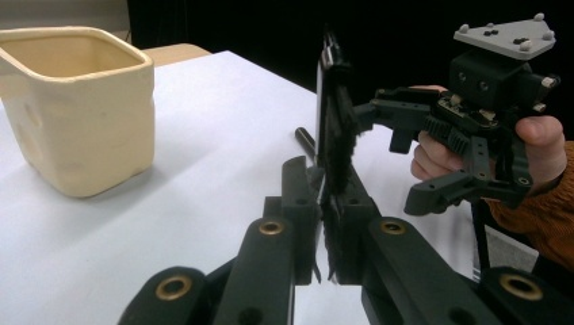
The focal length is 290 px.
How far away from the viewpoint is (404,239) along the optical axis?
6.7 centimetres

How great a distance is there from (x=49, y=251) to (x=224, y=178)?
0.493 ft

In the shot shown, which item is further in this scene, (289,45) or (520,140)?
(289,45)

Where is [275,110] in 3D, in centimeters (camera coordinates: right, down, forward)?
(-1.8, -7.9, 44.7)

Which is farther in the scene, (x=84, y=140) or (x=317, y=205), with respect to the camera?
(x=84, y=140)

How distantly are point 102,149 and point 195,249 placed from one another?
10.4cm

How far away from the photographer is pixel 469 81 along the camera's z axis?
0.214 metres

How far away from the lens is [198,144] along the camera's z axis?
13.21 inches

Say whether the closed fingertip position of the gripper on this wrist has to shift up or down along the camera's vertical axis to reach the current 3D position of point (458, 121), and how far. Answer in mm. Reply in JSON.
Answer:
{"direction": "up", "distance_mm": 39}

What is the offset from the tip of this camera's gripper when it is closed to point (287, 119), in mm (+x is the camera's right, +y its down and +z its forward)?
(-9, -71, 321)

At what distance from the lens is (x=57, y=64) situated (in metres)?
0.235

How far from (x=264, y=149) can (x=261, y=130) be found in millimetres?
43

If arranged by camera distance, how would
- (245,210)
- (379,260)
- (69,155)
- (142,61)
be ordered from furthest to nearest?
(245,210)
(142,61)
(69,155)
(379,260)

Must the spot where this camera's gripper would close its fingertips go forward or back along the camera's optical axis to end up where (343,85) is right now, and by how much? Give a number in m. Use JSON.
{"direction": "back", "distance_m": 0.035}

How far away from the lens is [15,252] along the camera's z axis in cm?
19.7

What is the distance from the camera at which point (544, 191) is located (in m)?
0.263

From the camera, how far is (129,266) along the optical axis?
0.686 feet

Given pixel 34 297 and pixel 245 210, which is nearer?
pixel 34 297

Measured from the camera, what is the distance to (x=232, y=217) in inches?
10.55

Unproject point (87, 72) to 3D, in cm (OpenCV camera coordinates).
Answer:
(-17.6, -7.9, 25.6)

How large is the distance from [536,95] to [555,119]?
0.122 ft

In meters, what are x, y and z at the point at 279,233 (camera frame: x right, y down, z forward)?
(-0.002, 0.017, 0.070)

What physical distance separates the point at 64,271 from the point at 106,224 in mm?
43

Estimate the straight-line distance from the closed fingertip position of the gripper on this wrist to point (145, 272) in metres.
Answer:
0.163

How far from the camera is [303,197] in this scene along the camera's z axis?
0.083 metres

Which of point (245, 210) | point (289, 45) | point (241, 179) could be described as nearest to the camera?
point (245, 210)

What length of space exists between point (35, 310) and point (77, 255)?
1.52 inches
